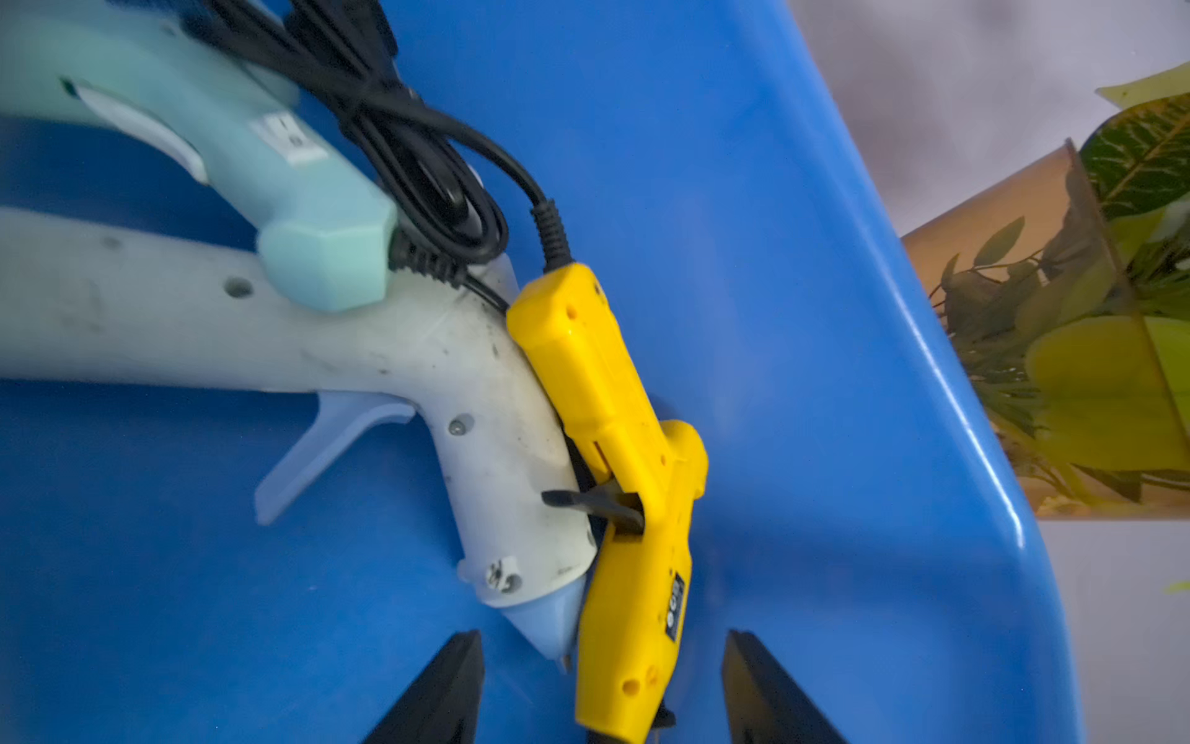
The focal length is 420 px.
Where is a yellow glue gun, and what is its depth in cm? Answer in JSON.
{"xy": [612, 398], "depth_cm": 13.4}
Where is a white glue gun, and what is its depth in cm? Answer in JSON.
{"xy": [386, 348], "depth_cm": 11.5}
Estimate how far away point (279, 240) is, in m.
0.096
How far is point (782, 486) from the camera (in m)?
0.176
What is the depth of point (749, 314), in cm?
14.7
